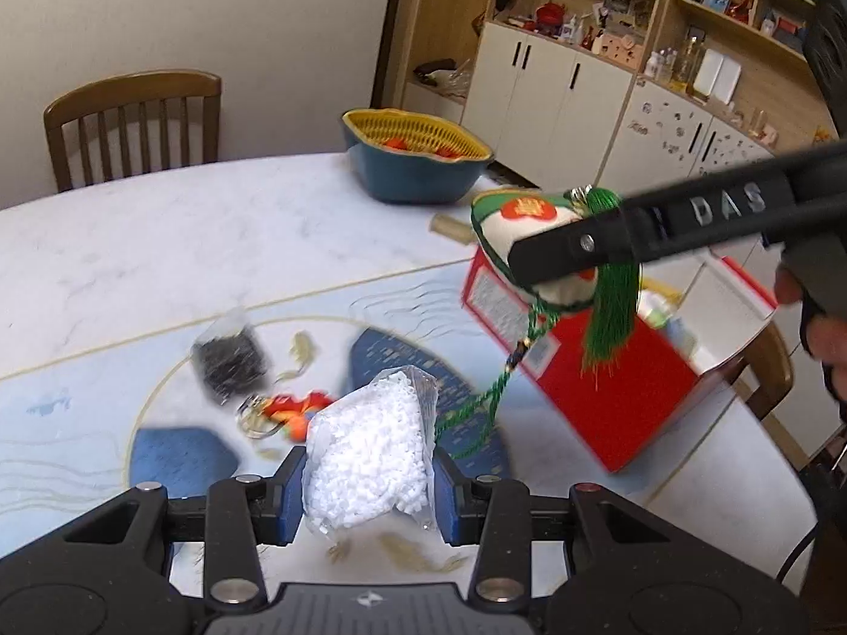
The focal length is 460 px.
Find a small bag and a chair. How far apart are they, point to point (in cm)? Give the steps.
Small bag: at (232, 358), depth ≈ 27.9 cm
Chair: at (131, 94), depth ≈ 86.3 cm
Difference across the image ≈ 79.3 cm
Depth difference = 86.3 − 27.9 = 58.4 cm
Total distance = √(difference across the image² + depth difference²) = √(79.3² + 58.4²) = 98.5 cm
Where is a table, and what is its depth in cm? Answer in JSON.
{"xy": [131, 261], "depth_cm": 38.6}
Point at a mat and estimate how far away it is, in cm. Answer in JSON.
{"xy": [10, 430], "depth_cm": 24.0}
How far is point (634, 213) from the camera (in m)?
0.104
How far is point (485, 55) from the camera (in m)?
2.173
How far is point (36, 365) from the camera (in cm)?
28.3
